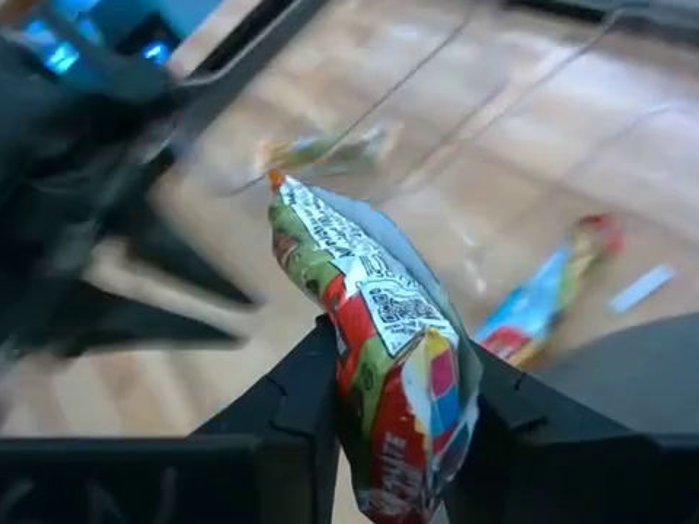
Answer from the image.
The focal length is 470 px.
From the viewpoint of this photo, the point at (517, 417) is 63 mm away.
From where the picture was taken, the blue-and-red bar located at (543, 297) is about 269 mm away.
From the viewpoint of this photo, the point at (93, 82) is 191 mm away.
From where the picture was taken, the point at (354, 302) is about 81 mm away.
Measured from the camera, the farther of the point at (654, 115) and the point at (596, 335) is the point at (654, 115).
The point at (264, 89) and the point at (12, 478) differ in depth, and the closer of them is the point at (12, 478).
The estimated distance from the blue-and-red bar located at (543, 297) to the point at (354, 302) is 217 mm.
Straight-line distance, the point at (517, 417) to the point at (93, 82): 204 mm.
